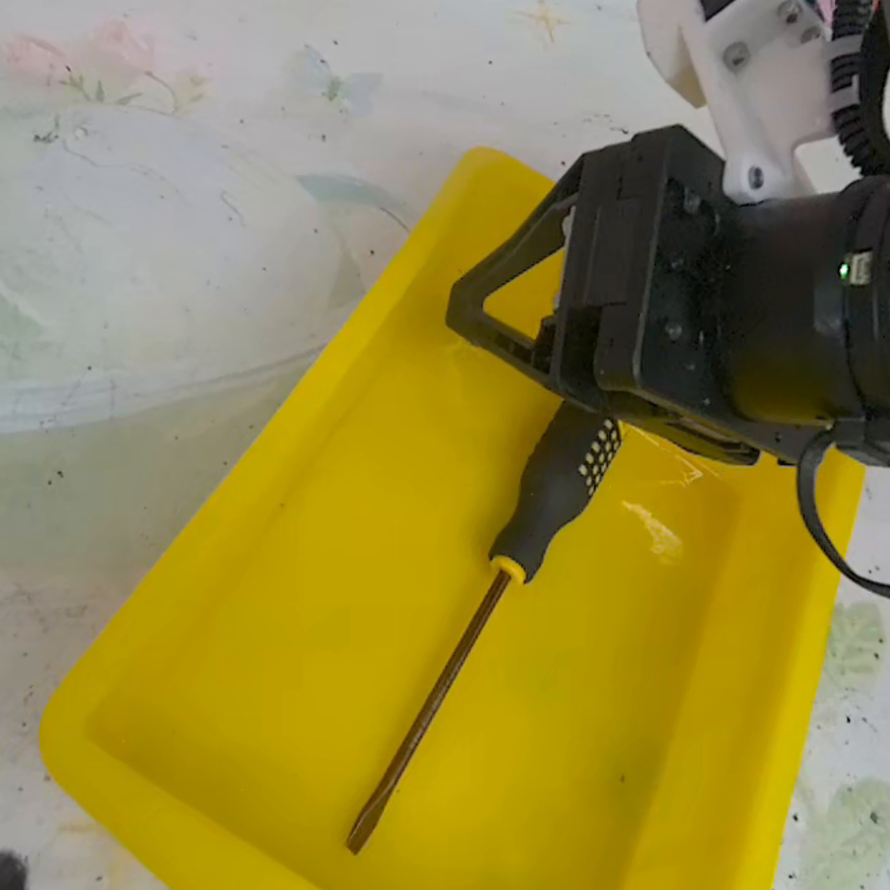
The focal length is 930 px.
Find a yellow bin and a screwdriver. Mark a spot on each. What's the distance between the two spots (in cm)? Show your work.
Yellow bin: at (577, 846), depth ≈ 29.3 cm
Screwdriver: at (511, 560), depth ≈ 32.2 cm
Gap across the image ≈ 8.3 cm
Depth gap = 32.2 − 29.3 = 2.9 cm
Distance = √(gap across the image² + depth gap²) = √(8.3² + 2.9²) = 8.8 cm
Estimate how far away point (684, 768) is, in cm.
30.0
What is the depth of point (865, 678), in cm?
36.4
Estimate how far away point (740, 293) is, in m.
0.222
